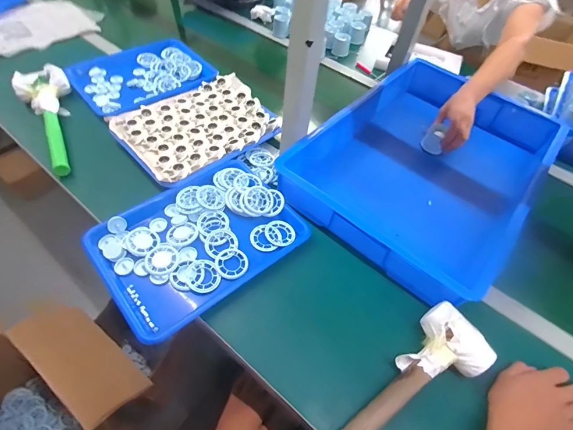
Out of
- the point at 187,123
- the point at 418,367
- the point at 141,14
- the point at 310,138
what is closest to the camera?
the point at 418,367

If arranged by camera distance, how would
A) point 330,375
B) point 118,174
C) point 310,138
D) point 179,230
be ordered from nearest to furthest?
point 330,375 → point 179,230 → point 310,138 → point 118,174

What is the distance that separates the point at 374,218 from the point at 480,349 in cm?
30.3

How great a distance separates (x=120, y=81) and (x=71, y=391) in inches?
31.17

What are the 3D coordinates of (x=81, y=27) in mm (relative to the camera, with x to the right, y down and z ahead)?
(-650, -595, 1055)

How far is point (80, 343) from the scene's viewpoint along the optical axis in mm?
857

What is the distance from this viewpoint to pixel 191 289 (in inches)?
21.72

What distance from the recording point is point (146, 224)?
629 millimetres

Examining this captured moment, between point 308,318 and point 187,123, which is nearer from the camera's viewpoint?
point 308,318

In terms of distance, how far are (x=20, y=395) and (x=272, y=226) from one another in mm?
955

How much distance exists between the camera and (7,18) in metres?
1.085

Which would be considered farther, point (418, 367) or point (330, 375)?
point (330, 375)

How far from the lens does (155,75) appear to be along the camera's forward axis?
0.923 meters

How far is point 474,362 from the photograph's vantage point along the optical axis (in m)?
0.468

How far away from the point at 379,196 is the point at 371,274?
0.207 meters

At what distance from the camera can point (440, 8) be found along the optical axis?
1176 millimetres

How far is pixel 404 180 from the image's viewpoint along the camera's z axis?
75.0 centimetres

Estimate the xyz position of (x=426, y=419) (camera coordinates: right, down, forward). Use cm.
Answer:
(19.9, 29.2, 46.8)

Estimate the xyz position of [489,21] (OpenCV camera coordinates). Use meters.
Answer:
(0.620, -0.590, 1.008)

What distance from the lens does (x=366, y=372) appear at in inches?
20.21

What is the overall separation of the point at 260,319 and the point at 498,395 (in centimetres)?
36.7

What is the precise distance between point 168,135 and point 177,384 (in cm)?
77.3

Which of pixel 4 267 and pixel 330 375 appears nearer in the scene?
pixel 330 375
